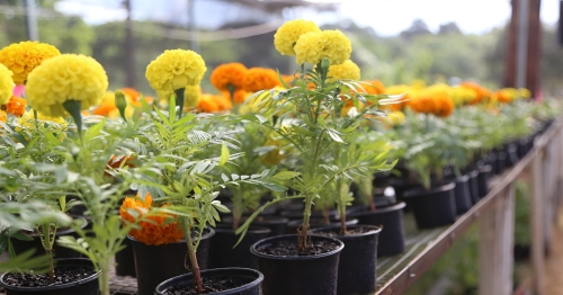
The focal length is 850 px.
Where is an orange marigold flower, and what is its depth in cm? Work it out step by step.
Position in the image: (150, 226)
Edges: (123, 203), (178, 241)
Apparent span = √((178 - 123)² + (241 - 203)²) = 67 px
Real span ≈ 7.9 cm
Depth = focal length · real span / apparent span = 850 · 7.9 / 67 = 100.2 cm
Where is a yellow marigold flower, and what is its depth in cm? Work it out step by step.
Position in the image: (65, 83)
Edges: (27, 94), (105, 73)
Apparent span = √((105 - 27)² + (94 - 73)²) = 81 px
Real span ≈ 7.5 cm
Depth = focal length · real span / apparent span = 850 · 7.5 / 81 = 78.7 cm
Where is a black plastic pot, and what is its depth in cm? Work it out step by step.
Position in the image: (55, 247)
Edges: (14, 249), (87, 225)
Apparent span = √((87 - 14)² + (249 - 225)²) = 77 px
Real span ≈ 10.6 cm
Depth = focal length · real span / apparent span = 850 · 10.6 / 77 = 117.0 cm
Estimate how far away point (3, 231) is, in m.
0.931
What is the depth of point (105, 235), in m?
0.782
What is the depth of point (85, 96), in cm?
79.8
